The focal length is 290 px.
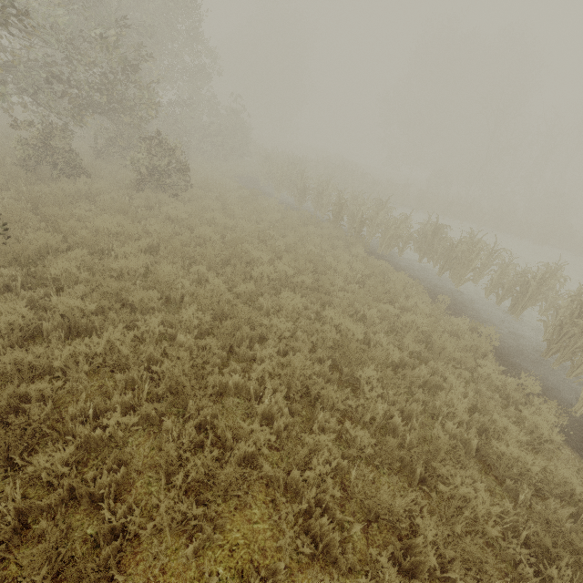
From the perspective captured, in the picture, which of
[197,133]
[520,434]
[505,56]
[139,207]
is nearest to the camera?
[520,434]

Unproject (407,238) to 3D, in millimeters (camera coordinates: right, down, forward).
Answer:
(4865, -2232, 12211)

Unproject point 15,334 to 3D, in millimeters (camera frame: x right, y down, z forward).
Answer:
(-4014, 630, 4246)

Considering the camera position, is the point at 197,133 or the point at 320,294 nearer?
the point at 320,294

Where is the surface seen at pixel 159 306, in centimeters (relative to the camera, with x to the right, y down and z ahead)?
(-262, 30, 580)

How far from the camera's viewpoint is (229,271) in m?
7.42

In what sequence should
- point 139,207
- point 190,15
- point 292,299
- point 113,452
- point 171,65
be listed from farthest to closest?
1. point 171,65
2. point 190,15
3. point 139,207
4. point 292,299
5. point 113,452

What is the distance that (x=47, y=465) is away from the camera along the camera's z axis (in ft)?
9.47

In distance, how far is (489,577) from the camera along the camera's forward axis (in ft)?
9.31

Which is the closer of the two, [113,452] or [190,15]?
[113,452]

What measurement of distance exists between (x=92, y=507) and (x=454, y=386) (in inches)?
222

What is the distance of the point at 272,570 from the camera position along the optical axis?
9.16ft

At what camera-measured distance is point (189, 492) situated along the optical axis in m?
3.36

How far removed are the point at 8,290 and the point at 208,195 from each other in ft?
28.1

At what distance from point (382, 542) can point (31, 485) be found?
391cm

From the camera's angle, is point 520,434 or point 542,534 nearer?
point 542,534

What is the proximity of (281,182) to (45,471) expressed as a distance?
53.5 feet

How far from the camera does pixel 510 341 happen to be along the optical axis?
27.0 ft

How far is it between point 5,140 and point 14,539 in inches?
677

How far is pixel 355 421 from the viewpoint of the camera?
4695 mm

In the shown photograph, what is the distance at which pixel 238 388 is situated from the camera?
4.64 meters

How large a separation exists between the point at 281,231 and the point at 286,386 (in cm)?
716

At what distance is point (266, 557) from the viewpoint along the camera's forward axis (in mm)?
3014
